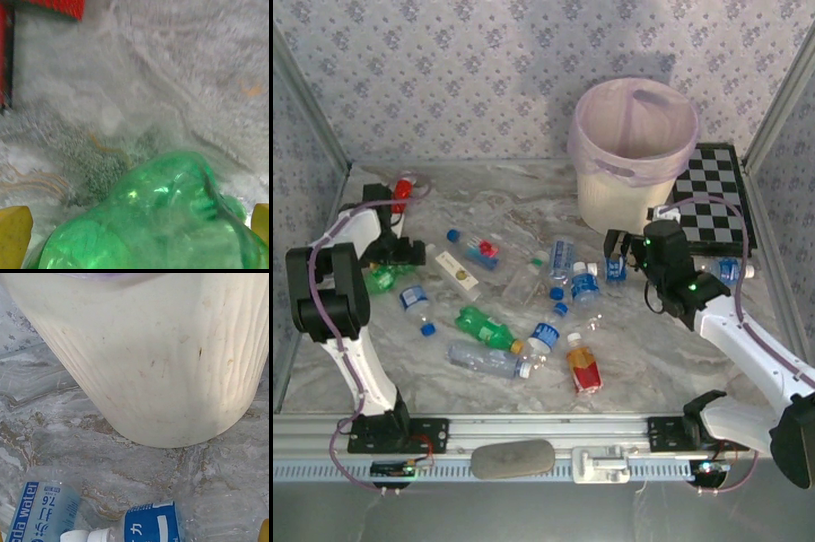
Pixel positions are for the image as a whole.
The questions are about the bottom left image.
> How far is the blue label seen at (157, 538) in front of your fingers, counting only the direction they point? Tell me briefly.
I'd say 8.7 cm.
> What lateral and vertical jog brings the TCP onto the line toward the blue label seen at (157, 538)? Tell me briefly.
Just 2.3 cm right and 9.6 cm down.
